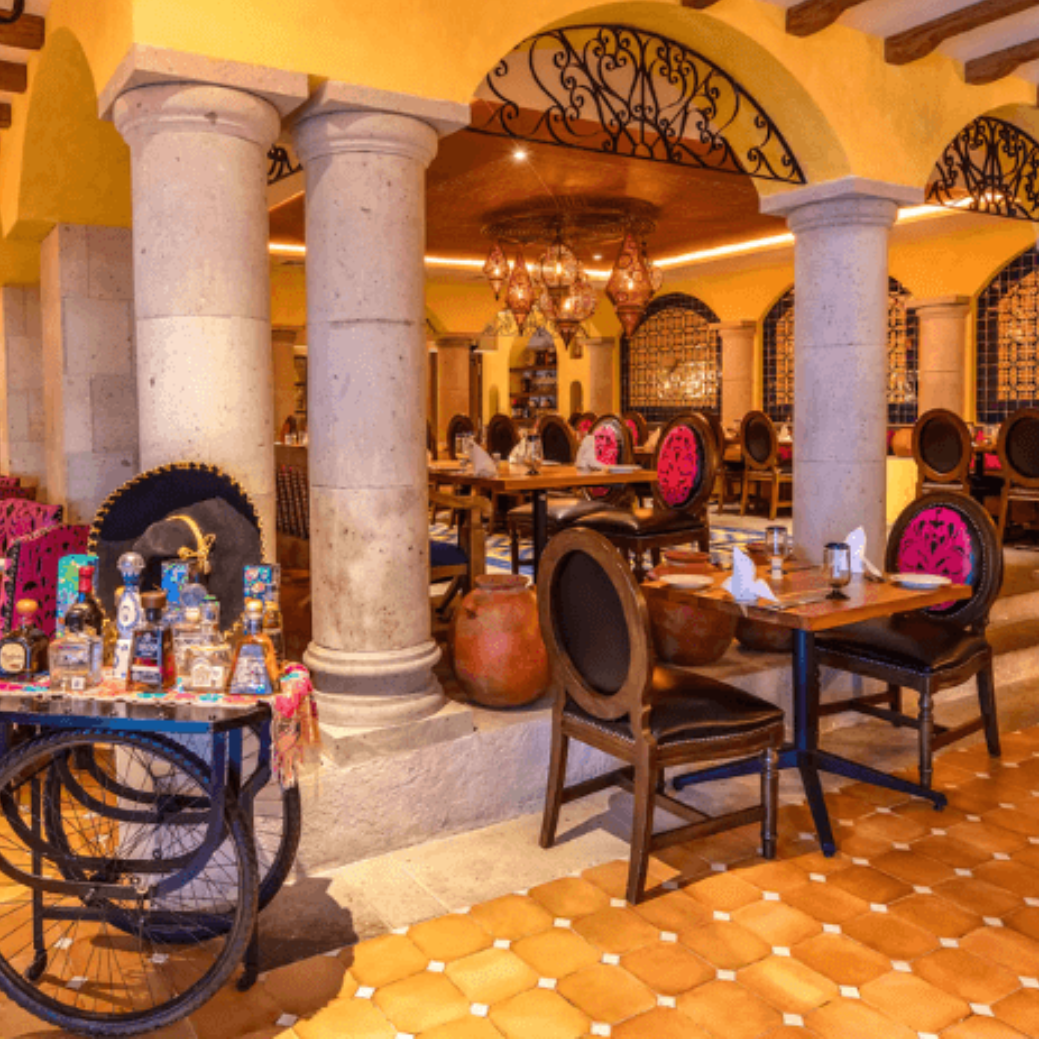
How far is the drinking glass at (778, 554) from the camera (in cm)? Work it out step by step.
Edges: (776, 524), (779, 578)
Real size ~ 21.7 cm
Apparent size = sqrt((779 - 776)**2 + (578 - 524)**2) = 54 px
Focal length ~ 970 px
Depth = focal length * real size / apparent size = 970 * 21.7 / 54 = 389.8 cm
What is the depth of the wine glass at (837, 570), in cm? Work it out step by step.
Edges: (836, 541), (838, 599)
Real size ~ 20.6 cm
Apparent size = sqrt((838 - 836)**2 + (599 - 541)**2) = 58 px
Depth = focal length * real size / apparent size = 970 * 20.6 / 58 = 344.5 cm
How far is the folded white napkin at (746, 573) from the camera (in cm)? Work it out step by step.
Edges: (735, 547), (773, 602)
Real size ~ 23.4 cm
Apparent size = sqrt((773 - 735)**2 + (602 - 547)**2) = 67 px
Depth = focal length * real size / apparent size = 970 * 23.4 / 67 = 338.8 cm
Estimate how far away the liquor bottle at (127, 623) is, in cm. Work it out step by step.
Edges: (131, 551), (124, 680)
Real size ~ 31.4 cm
Apparent size = sqrt((131 - 124)**2 + (680 - 551)**2) = 129 px
Depth = focal length * real size / apparent size = 970 * 31.4 / 129 = 236.1 cm
